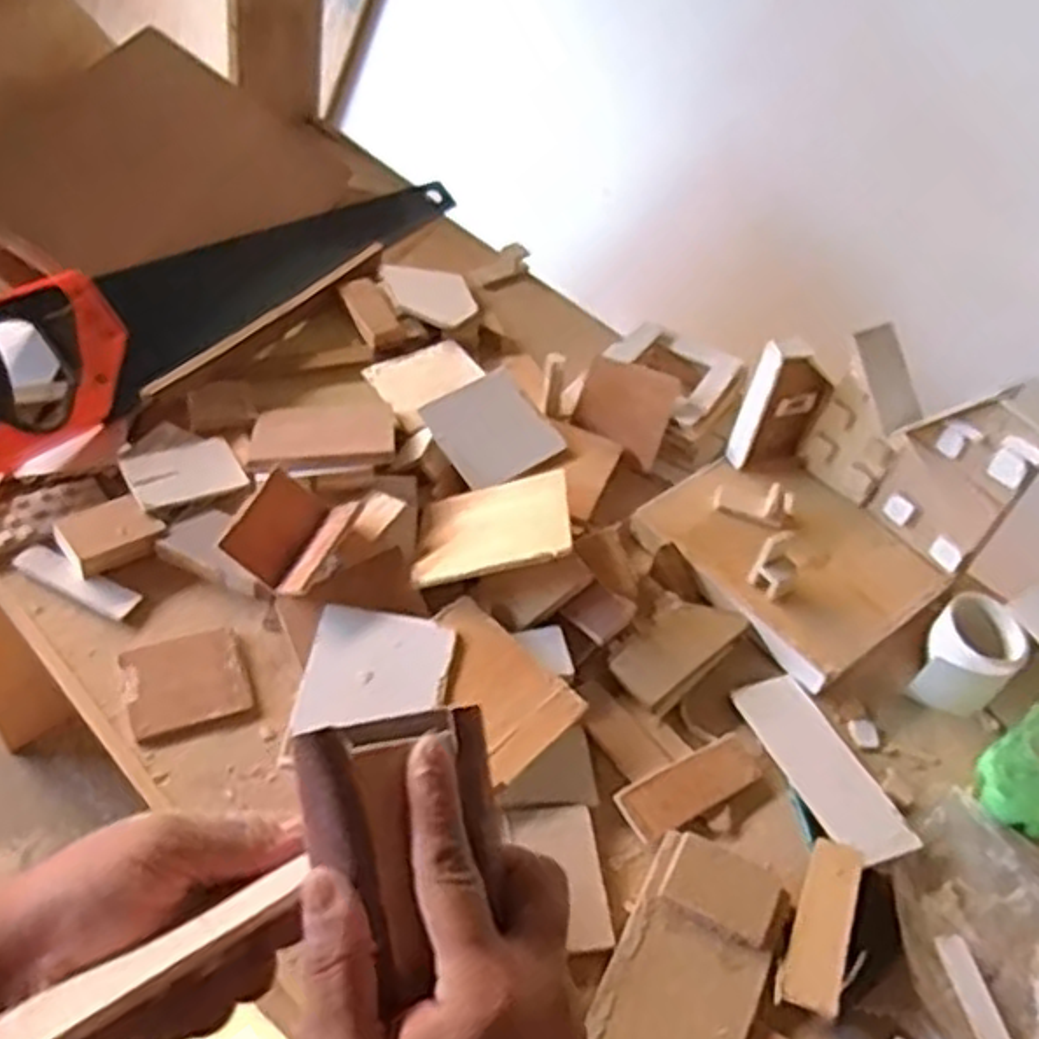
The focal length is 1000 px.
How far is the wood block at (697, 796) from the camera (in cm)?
60.1
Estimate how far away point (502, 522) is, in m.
0.67
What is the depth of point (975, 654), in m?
0.62
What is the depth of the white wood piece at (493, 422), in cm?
75.1
